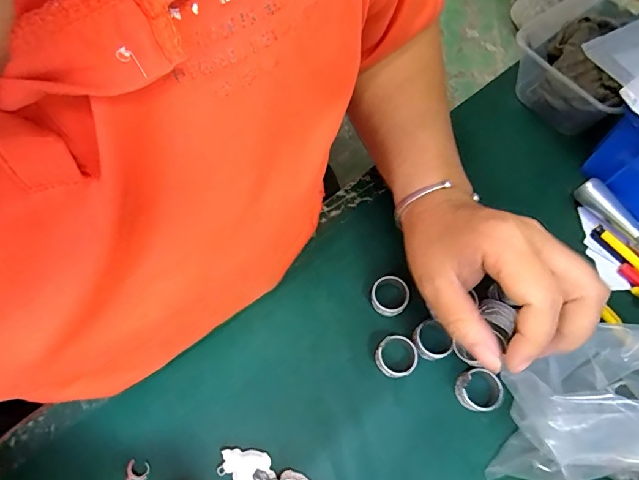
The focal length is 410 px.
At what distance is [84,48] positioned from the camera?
12.8cm

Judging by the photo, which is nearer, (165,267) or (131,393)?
(165,267)

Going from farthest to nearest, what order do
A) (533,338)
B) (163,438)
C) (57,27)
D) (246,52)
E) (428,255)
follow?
(163,438), (428,255), (533,338), (246,52), (57,27)

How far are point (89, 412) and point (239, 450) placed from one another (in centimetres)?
10.8

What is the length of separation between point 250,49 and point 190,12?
24 millimetres

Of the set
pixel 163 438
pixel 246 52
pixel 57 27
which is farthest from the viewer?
pixel 163 438

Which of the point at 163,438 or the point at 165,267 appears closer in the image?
the point at 165,267

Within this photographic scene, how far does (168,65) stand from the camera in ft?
0.46

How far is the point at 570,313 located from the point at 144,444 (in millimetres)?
272

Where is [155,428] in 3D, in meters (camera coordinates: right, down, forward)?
(-0.113, 0.130, 0.281)

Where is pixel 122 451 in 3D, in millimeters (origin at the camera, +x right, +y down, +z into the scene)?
(-132, 141, 273)

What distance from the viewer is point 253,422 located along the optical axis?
11.15 inches

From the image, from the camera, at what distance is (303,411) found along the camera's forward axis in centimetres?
28.6

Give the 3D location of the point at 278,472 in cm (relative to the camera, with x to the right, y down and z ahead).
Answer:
(-2.7, 15.3, 26.8)

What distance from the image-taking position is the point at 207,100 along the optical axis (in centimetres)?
16.2

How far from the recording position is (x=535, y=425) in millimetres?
236

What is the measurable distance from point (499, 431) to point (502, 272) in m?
0.14

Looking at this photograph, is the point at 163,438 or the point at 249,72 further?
the point at 163,438

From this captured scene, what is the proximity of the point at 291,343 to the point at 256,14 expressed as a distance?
222mm

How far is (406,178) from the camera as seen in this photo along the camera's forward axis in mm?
275

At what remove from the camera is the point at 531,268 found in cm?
20.2

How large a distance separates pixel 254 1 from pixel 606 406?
24.9cm

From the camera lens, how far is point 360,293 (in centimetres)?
32.3
